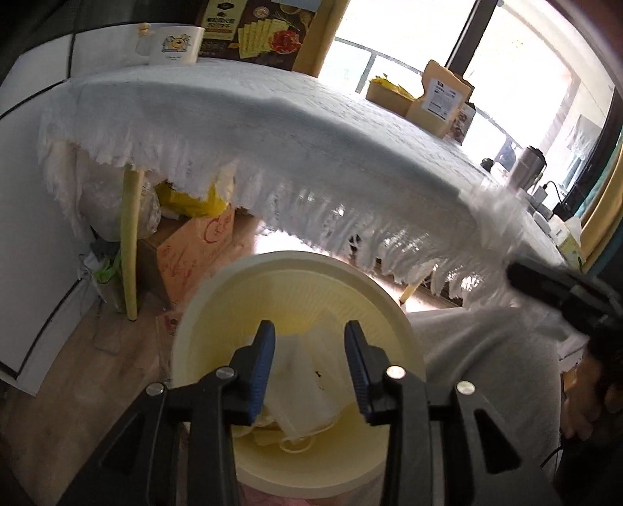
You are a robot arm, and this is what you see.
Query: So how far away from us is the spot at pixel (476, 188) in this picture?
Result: 0.209 metres
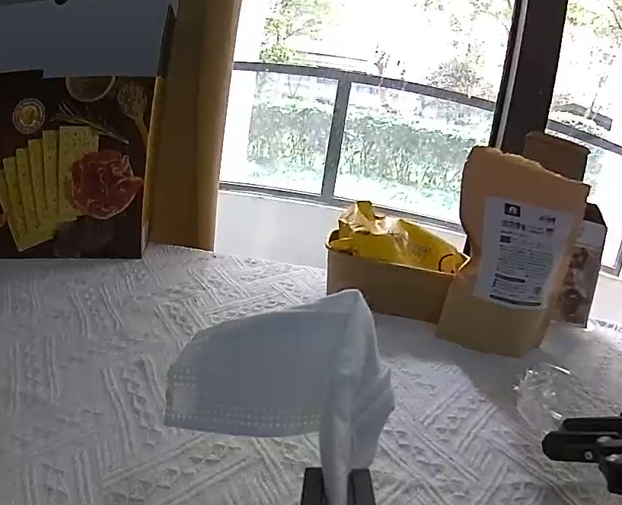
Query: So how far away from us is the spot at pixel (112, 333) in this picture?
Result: 0.358 metres
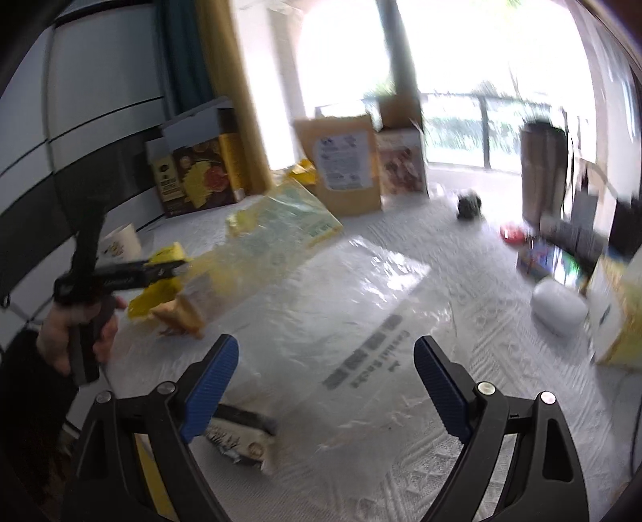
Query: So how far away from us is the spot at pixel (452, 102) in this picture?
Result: 1.470 metres
